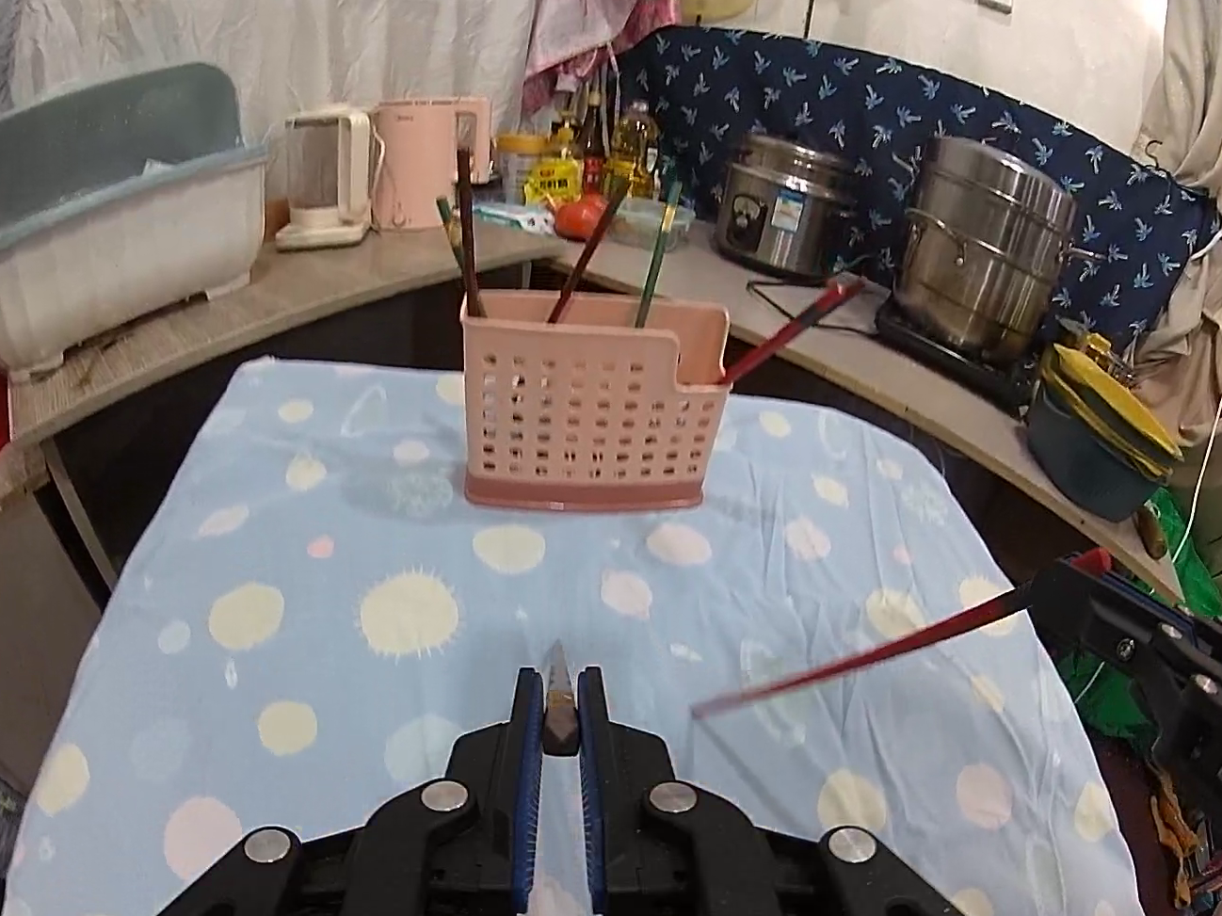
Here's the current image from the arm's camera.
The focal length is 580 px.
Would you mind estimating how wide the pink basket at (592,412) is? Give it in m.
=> Best guess: 0.178m.
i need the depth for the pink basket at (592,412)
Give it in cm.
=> Around 38.2cm.
